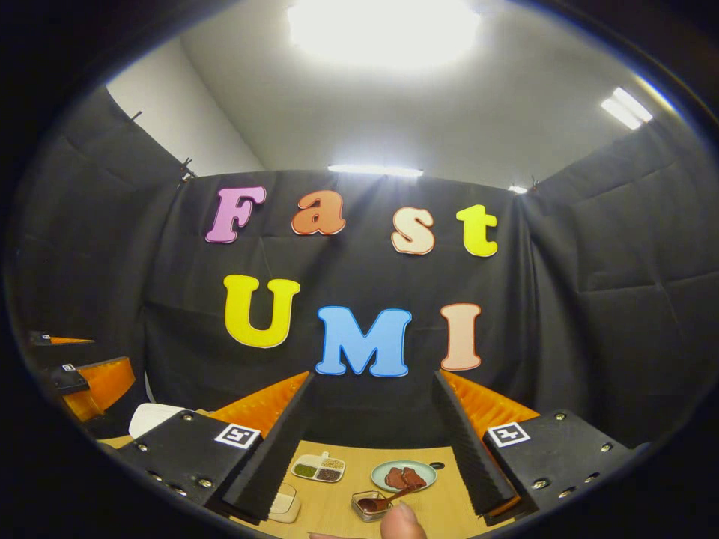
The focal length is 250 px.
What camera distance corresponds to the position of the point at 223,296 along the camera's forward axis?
2.845ft

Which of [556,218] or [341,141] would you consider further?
[341,141]

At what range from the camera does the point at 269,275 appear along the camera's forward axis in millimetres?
921

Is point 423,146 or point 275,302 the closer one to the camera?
point 275,302

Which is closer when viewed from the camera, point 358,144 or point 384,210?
point 384,210

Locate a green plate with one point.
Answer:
(380,476)

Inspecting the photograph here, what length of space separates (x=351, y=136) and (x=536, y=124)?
2.039 metres

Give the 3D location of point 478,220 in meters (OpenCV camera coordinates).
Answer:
(0.547, -0.262, 0.994)

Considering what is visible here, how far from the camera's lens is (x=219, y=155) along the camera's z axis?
203.2cm

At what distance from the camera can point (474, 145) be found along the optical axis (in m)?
2.093

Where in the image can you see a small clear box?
(372, 505)

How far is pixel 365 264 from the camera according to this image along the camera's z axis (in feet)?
3.108

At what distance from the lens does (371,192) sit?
3.443 feet

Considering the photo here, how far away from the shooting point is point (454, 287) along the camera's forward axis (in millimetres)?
909

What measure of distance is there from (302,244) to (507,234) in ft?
3.054

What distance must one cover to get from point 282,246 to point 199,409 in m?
0.968

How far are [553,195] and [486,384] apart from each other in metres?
0.976

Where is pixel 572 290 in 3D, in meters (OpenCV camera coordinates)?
(0.778, 0.081, 0.616)

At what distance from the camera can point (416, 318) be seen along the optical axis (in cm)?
88.1
